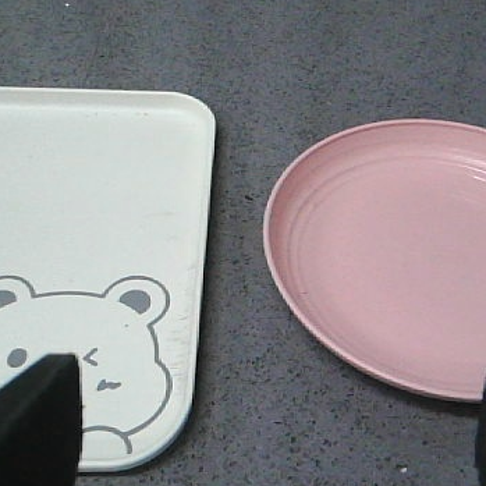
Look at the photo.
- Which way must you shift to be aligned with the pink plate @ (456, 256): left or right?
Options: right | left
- right
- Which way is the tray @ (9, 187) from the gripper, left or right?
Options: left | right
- left
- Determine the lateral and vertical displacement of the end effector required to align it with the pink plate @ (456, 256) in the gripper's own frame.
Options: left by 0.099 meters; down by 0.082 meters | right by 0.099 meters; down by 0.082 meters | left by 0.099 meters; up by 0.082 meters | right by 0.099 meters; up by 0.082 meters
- right by 0.099 meters; down by 0.082 meters
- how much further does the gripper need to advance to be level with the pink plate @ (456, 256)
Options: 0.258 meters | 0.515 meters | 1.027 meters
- 0.258 meters
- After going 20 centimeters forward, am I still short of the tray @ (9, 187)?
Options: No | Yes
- Yes
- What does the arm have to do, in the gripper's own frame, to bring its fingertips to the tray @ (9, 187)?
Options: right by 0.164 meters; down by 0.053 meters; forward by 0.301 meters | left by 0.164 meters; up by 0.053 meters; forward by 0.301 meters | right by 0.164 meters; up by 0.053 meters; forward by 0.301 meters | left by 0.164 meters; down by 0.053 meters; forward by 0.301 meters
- left by 0.164 meters; down by 0.053 meters; forward by 0.301 meters
